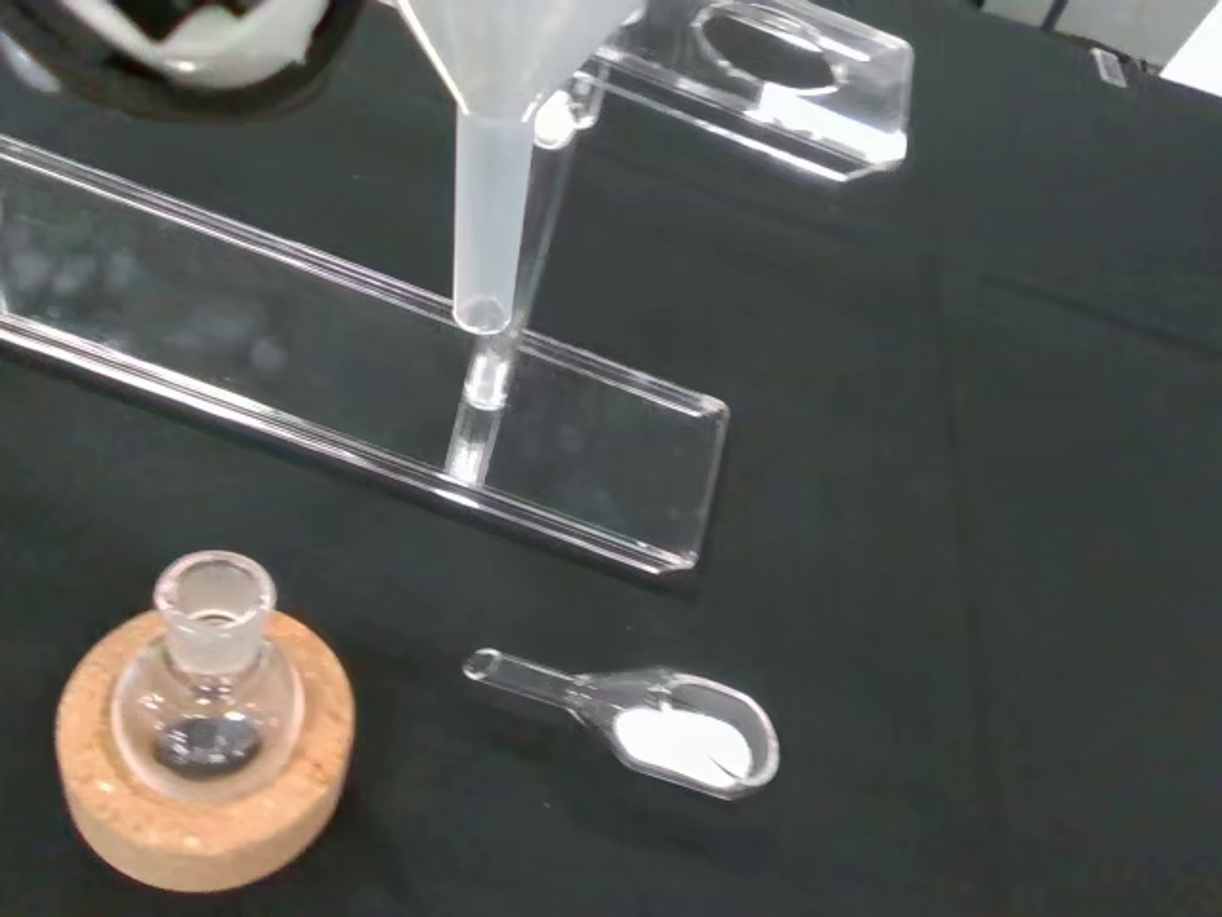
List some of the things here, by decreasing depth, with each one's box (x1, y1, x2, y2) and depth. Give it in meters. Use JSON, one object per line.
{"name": "clear acrylic stand", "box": [0, 0, 913, 575], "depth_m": 0.458}
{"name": "white powder", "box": [613, 707, 752, 789], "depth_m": 0.389}
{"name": "glass weighing scoop", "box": [464, 648, 779, 800], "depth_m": 0.389}
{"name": "glass round-bottom flask", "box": [111, 552, 304, 802], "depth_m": 0.309}

